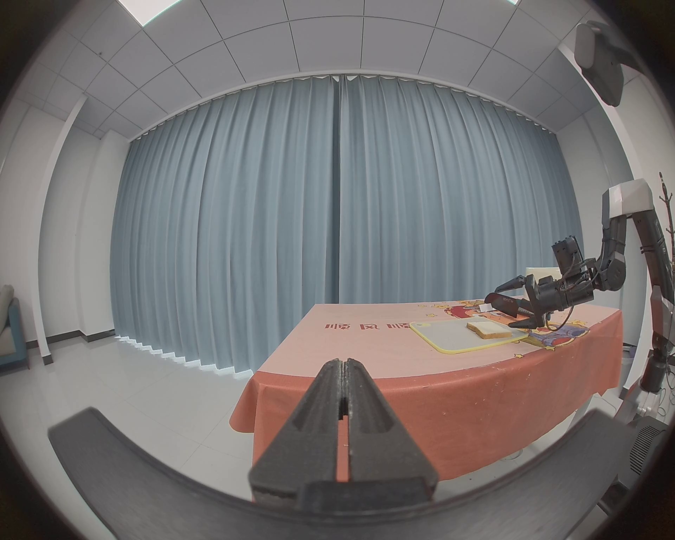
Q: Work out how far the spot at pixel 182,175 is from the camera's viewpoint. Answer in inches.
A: 53.0 in.
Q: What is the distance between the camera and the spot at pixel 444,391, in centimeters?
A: 19.7 cm.
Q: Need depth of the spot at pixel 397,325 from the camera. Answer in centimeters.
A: 47.7 cm.
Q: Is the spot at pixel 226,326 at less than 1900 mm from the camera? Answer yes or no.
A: Yes.
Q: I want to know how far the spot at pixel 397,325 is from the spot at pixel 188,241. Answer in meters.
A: 1.753 m.
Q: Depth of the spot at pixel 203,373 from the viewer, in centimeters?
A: 122.3 cm.
